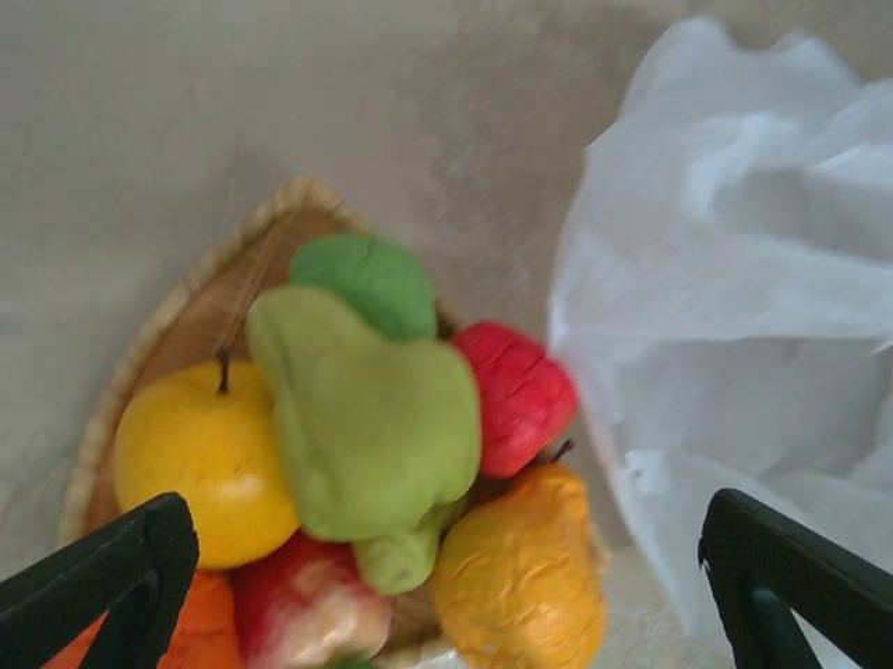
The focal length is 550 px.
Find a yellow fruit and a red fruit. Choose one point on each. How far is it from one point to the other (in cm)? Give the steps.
Yellow fruit: pixel (197, 435), depth ≈ 18.0 cm
Red fruit: pixel (528, 397), depth ≈ 20.7 cm
Gap across the image ≈ 11.5 cm
Depth gap = 20.7 − 18.0 = 2.7 cm
Straight-line distance = √(gap across the image² + depth gap²) = √(11.5² + 2.7²) = 11.8 cm
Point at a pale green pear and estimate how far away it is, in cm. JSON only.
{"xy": [377, 414], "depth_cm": 15.6}
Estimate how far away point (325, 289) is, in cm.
20.4
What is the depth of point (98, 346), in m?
0.244
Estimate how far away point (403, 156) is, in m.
0.311
